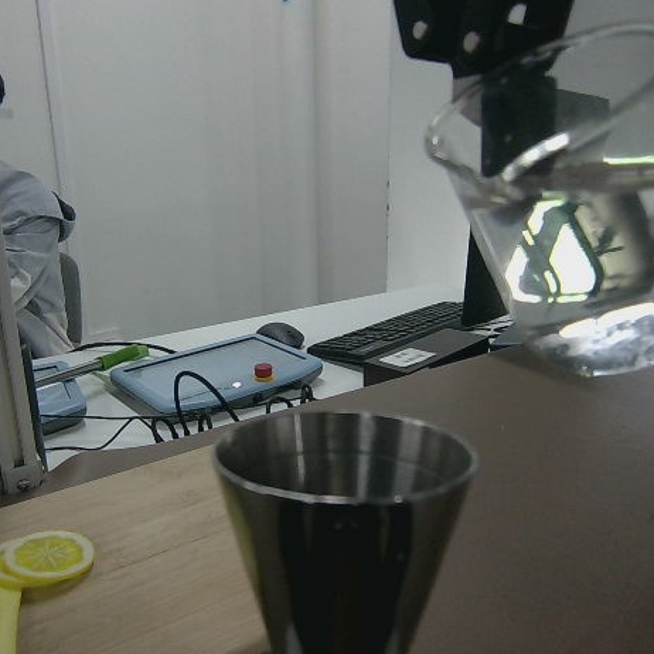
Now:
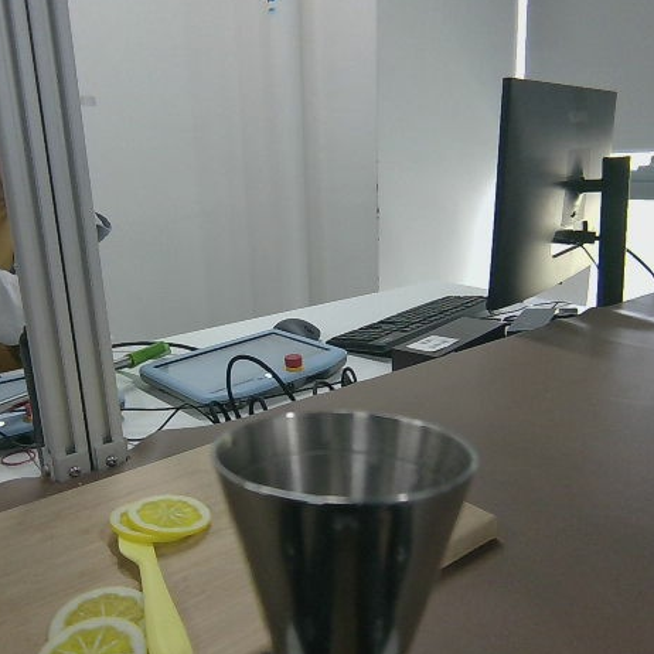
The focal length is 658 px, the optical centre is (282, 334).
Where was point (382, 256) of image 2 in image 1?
[392, 255]
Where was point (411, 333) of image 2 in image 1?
[393, 343]
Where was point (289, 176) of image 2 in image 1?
[300, 170]
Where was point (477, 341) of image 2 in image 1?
[454, 357]
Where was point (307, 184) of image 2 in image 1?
[319, 179]
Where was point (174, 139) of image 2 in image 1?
[185, 131]
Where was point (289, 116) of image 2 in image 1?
[301, 110]
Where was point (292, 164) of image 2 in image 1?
[303, 159]
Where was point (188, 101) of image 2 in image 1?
[201, 92]
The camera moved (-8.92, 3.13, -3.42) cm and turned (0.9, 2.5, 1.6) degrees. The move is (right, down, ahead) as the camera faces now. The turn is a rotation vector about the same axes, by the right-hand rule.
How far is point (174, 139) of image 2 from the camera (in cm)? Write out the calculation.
In image 1: (185, 131)
Lens distortion: small
Corrected for the turn = (185, 131) rotated by (-0.9, -2.5, -1.6) degrees = (150, 144)
Shift in x = 150 − 174 = -24 px
Pixels from centre = 150 − 282 = -132 px
Depth = (focal length × move right − pixels from centre × move ahead) / shift = (658 × (-8.92) − (-132) × (-3.42)) / (-24) = (-5869.36 − 451.44) / (-24) = -6320.8 / (-24) = 263.4 cm
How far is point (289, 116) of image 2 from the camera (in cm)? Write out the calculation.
In image 1: (301, 110)
Lens distortion: small
Corrected for the turn = (301, 110) rotated by (-0.9, -2.5, -1.6) degrees = (266, 121)
Shift in x = 266 − 289 = -23 px
Pixels from centre = 266 − 282 = -16 px
Depth = (focal length × move right − pixels from centre × move ahead) / shift = (658 × (-8.92) − (-16) × (-3.42)) / (-23) = (-5869.36 − 54.72) / (-23) = -5924.08 / (-23) = 257.6 cm
